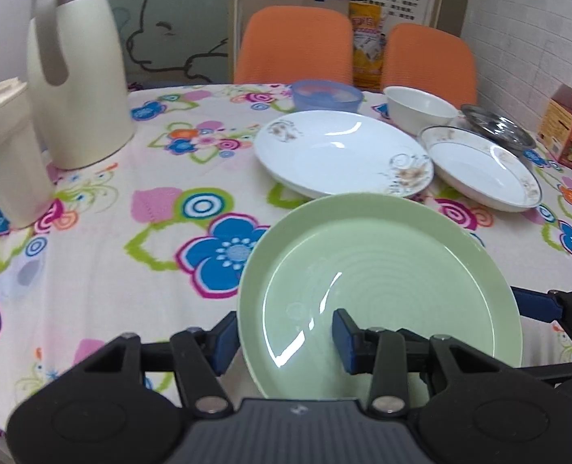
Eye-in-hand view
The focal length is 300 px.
Measured from the camera, the spot at pixel (278,313) is 6 inches away.
The distance between the lens and the spot at pixel (370,264) is 7 inches.
Of the spot at pixel (139,244) and the spot at pixel (409,11), the more remote from the camera is the spot at pixel (409,11).
Weighing the spot at pixel (214,132) against the spot at pixel (351,209) for camera distance, the nearer is the spot at pixel (351,209).
The 3D distance between the spot at pixel (409,11) and the spot at pixel (115,215) comes to 58 inches.
Measured from the camera, the spot at pixel (115,215) is 10 inches away.
